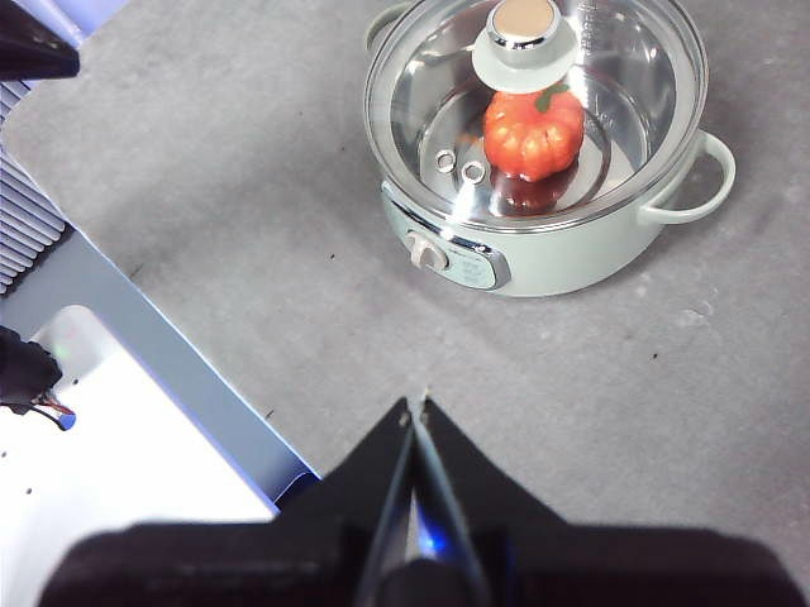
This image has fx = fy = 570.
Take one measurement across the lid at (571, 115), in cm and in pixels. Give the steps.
Physical size: about 23.0 cm
Edges: (366, 115), (700, 115)
Size in pixels = 700 - 366 = 334 px
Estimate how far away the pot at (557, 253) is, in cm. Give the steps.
Physical size: about 24.3 cm
Edges: (371, 149), (730, 149)
Size in pixels = 730 - 371 = 359 px
Distance = focal length * physical size / size in pixels = 570 * 24.3 / 359 = 38.6 cm
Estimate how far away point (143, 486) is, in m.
0.497
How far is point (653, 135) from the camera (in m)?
0.448
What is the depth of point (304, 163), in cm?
59.5
